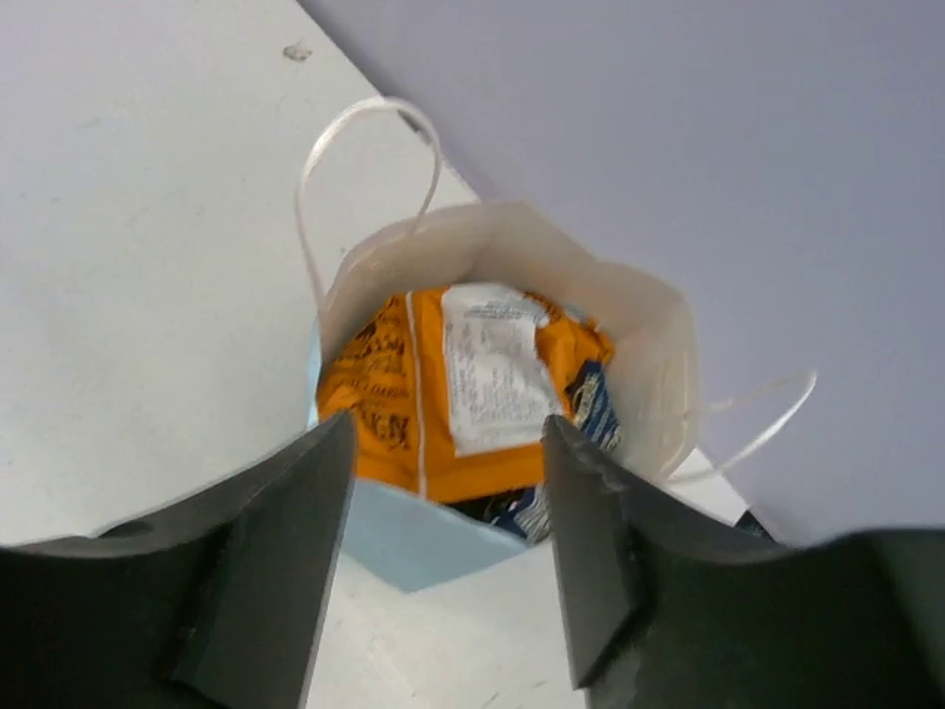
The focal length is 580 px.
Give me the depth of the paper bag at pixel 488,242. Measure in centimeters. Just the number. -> 35.6
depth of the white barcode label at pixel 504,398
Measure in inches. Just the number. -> 12.8
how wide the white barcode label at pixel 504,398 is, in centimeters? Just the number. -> 5.6
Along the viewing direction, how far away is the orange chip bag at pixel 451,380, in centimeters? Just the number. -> 32.5
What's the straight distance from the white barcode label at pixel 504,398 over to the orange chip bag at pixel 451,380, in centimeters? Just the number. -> 3.1
